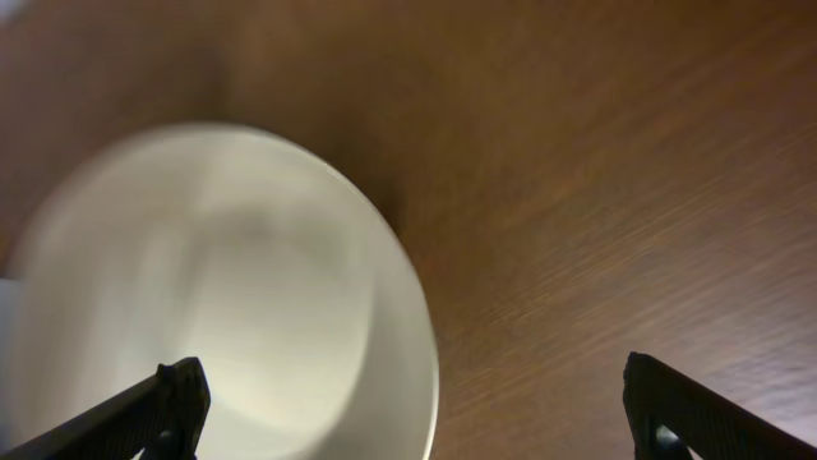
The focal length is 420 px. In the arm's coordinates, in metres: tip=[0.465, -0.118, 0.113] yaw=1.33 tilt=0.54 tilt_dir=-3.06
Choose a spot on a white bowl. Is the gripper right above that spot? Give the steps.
White bowl: pixel (208, 251)
Spot straight below the gripper: (447, 318)
Error right in the image ≈ -0.130 m
Error up in the image ≈ 0.032 m
Image right, in the arm's axes = (cos(yaw), sin(yaw)) = (cos(1.33), sin(1.33)) = (0.238, 0.971)
Image up, in the arm's axes = (-sin(yaw), cos(yaw)) = (-0.971, 0.238)
Move = error right × image right + error up × image up = -0.130 × (0.238, 0.971) + 0.032 × (-0.971, 0.238) = (-0.062, -0.119) m
Target = tip + move = (0.465, -0.118) + (-0.062, -0.119) = (0.403, -0.237) m
Distance to move = √((-0.062)² + (-0.119)²) = 0.134 m
Lined up (within 0.02 m)? 0.134 ≥ 0.02, so no
